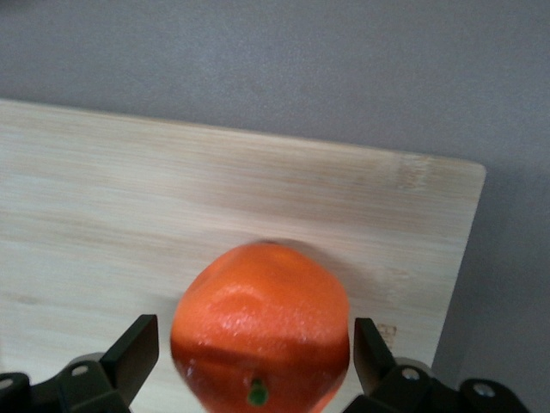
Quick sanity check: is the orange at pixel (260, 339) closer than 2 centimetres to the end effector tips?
No
